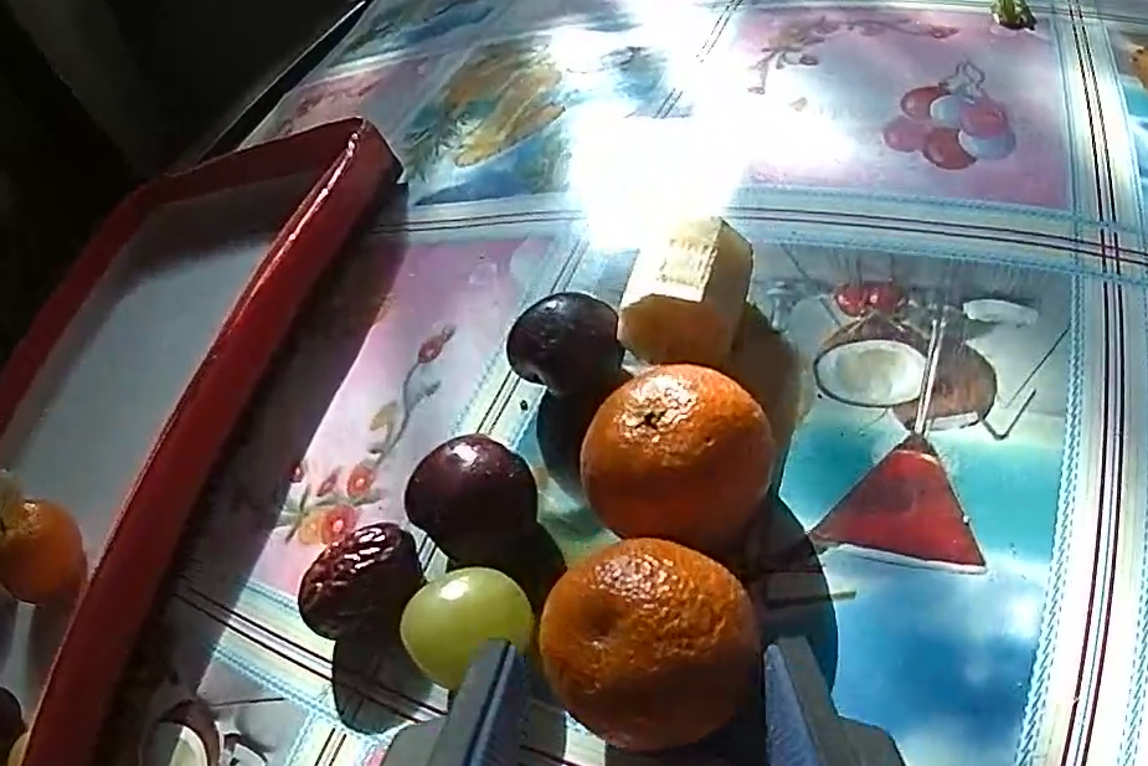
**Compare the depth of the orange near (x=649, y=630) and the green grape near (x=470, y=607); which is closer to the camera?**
The orange is in front.

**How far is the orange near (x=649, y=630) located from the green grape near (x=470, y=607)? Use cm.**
Best guess: 4.2 cm.

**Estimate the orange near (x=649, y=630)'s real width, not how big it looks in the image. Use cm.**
Best guess: 3.5 cm.

